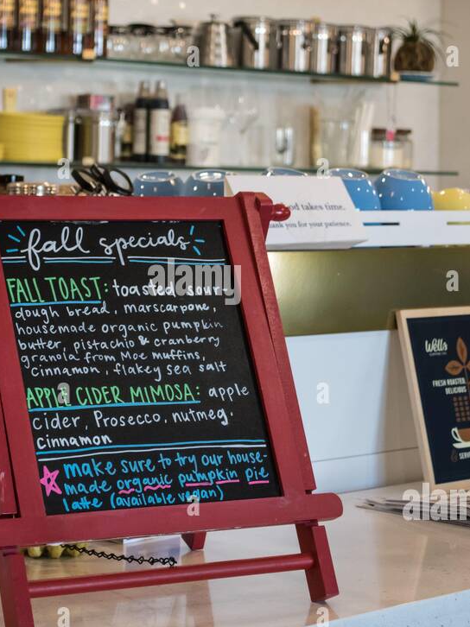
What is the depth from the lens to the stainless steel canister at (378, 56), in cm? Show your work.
Opposite edges: (381, 27), (378, 79)
Actual size across the view ≈ 23.6 cm
Size in the image = √((381 - 378)² + (79 - 27)²) = 52 px
Focal length ≈ 1250 px
Distance from the camera = focal length × actual size / size in the image = 1250 × 23.6 / 52 = 567.3 cm
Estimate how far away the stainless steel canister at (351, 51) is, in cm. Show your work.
Opposite edges: (352, 25), (350, 76)
Actual size across the view ≈ 22.9 cm
Size in the image = √((352 - 350)² + (76 - 25)²) = 51 px
Distance from the camera = focal length × actual size / size in the image = 1250 × 22.9 / 51 = 561.3 cm
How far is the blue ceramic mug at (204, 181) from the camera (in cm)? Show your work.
Opposite edges: (183, 183), (225, 183)
Actual size across the view ≈ 7.1 cm
Size in the image = 225 - 183 = 42 px
Distance from the camera = focal length × actual size / size in the image = 1250 × 7.1 / 42 = 211.3 cm
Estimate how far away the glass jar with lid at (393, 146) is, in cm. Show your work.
Opposite edges: (390, 127), (390, 169)
Actual size across the view ≈ 18.8 cm
Size in the image = 169 - 127 = 42 px
Distance from the camera = focal length × actual size / size in the image = 1250 × 18.8 / 42 = 559.5 cm
